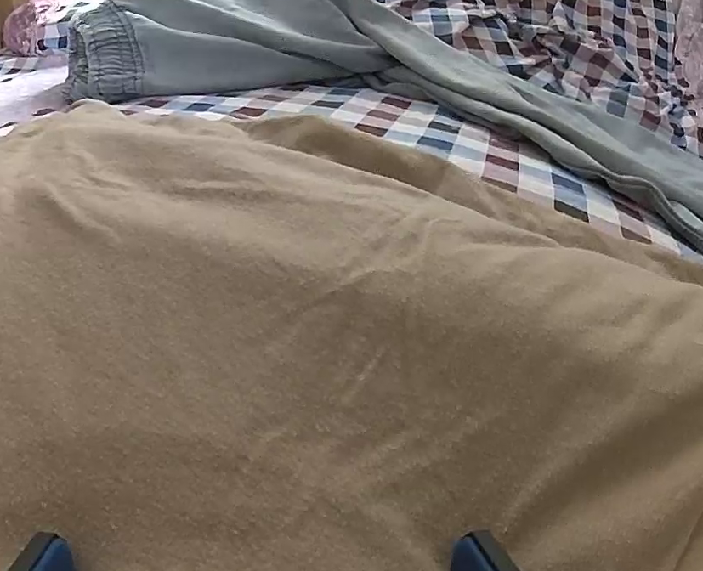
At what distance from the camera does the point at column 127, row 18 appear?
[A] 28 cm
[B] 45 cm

[B] 45 cm

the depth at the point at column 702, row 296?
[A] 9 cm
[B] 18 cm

[B] 18 cm

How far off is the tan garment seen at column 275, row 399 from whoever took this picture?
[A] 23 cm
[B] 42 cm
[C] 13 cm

[C] 13 cm

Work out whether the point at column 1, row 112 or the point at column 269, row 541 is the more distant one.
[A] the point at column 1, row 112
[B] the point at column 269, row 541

[A] the point at column 1, row 112

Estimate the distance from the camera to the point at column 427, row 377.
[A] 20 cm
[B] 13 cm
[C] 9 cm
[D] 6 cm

[B] 13 cm

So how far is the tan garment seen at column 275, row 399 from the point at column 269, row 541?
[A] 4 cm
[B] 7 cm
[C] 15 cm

[A] 4 cm

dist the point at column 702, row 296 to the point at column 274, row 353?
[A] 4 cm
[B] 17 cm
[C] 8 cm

[B] 17 cm

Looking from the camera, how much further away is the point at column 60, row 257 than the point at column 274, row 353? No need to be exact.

3 cm.

